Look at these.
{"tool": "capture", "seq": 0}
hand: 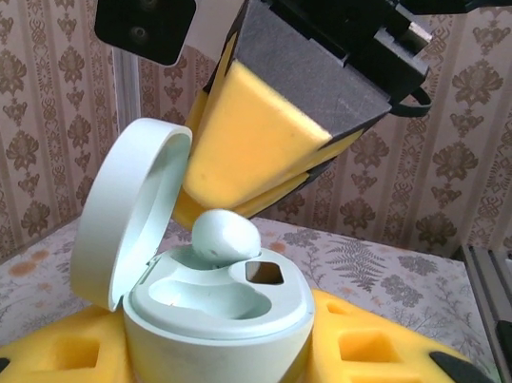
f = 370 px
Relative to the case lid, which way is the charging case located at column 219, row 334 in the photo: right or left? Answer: Right.
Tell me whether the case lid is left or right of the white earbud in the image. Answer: Left.
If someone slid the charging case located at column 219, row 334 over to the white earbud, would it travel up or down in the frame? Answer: Up.
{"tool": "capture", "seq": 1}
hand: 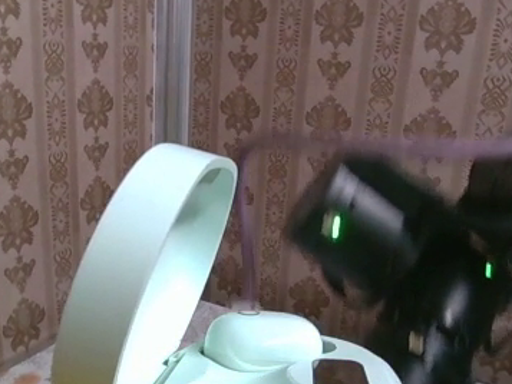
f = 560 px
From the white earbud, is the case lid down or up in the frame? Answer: Up.
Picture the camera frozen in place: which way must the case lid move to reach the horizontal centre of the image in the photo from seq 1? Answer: Right.
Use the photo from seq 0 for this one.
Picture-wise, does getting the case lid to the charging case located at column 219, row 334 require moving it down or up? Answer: Down.
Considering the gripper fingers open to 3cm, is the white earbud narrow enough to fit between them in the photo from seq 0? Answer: Yep.
